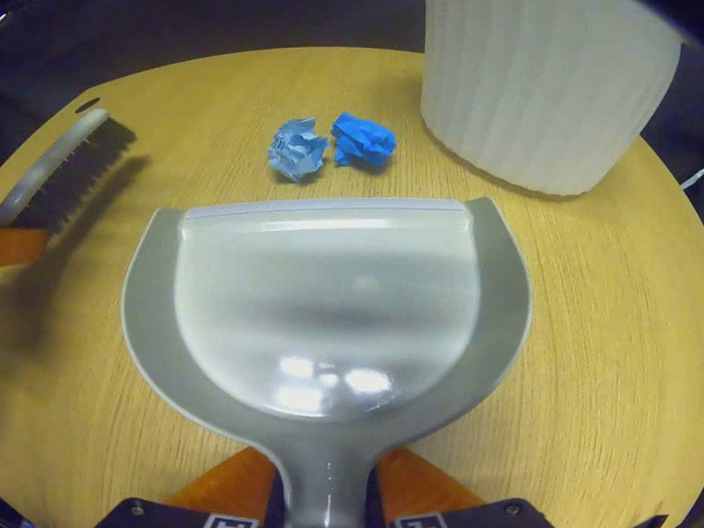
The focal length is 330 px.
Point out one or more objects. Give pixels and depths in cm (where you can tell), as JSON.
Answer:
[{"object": "garbage bin", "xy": [538, 65]}, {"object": "grey dustpan", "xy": [325, 309], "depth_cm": 16.4}]

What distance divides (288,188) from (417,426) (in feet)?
0.610

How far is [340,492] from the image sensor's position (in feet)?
0.299

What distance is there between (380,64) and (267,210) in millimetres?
316

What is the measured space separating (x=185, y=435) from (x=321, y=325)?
10.1cm

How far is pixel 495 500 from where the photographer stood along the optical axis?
0.369ft

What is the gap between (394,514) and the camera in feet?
0.227

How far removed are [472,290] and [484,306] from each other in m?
0.013

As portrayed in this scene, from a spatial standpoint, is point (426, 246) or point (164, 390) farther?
point (426, 246)

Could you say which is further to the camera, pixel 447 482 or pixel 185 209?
pixel 185 209

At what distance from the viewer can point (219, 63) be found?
14.43 inches

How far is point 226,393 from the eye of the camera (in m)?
0.139

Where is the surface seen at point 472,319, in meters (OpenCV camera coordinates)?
(0.063, 0.032, 0.160)

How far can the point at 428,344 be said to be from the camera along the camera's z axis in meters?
0.155

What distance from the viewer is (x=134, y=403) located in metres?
0.136

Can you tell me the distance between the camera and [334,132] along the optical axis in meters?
0.233

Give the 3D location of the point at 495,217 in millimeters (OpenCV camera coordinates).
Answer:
(81, -31, 170)

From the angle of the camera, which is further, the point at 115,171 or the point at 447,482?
the point at 115,171
